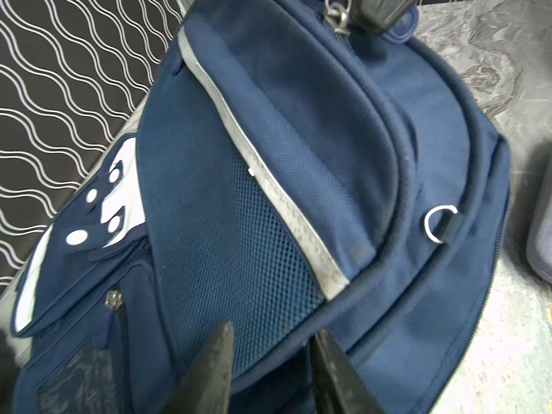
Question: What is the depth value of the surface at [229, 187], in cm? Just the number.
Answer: 12.0

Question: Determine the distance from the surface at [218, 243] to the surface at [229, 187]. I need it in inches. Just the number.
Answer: 1.1

